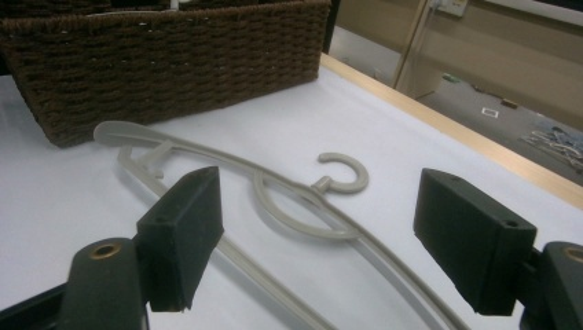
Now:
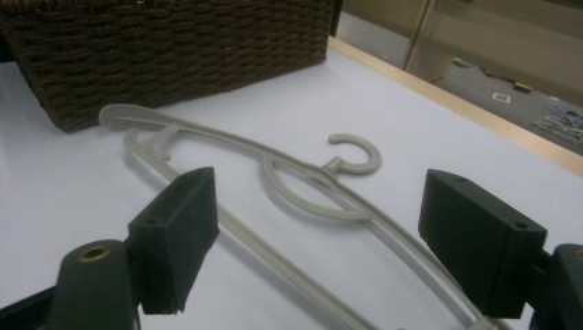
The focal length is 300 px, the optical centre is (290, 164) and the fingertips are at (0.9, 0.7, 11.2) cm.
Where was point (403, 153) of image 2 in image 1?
[391, 172]
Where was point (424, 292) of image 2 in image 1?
[406, 311]
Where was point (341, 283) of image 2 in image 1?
[327, 302]
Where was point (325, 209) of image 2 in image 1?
[313, 228]
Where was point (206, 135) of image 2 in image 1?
[200, 153]
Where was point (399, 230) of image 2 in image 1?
[384, 250]
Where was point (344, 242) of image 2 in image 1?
[331, 261]
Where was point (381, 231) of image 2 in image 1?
[367, 251]
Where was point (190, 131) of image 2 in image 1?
[183, 148]
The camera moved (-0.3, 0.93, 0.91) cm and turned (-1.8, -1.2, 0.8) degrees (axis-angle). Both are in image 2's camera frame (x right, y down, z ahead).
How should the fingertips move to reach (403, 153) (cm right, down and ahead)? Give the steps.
In image 1: (391, 172)
Lens distortion: small
With the camera's turn undone = (391, 172) rotated by (1.8, 1.2, -0.8) degrees = (398, 161)
Parallax in y = 161 - 153 = 8 px, too small to triangulate
Depth ≈ 32.9 cm
Right of the camera = (x - centre x) * depth / focal length = (403 - 290) * 32.9 / 300 = 12.4 cm
Down from the camera = (y - centre y) * depth / focal length = (153 - 164) * 32.9 / 300 = -1.2 cm
Offset = (right, down, depth) - fingertips = (12.4, -1.2, 32.9) - (0.9, 0.7, 11.2) = (11.5, -1.9, 21.7) cm
Between the fingers? no
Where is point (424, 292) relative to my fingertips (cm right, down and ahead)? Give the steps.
In image 1: (406, 311)
Lens distortion: small, but the point shifts too little to triangulate reliably
Depth ≈ 21.0 cm
Right of the camera = (x - centre x) * depth / focal length = (424 - 290) * 21.0 / 300 = 9.4 cm
Down from the camera = (y - centre y) * depth / focal length = (292 - 164) * 21.0 / 300 = 9.0 cm
Offset = (right, down, depth) - fingertips = (9.4, 9.0, 21.0) - (0.9, 0.7, 11.2) = (8.5, 8.3, 9.8) cm
Between the fingers? no
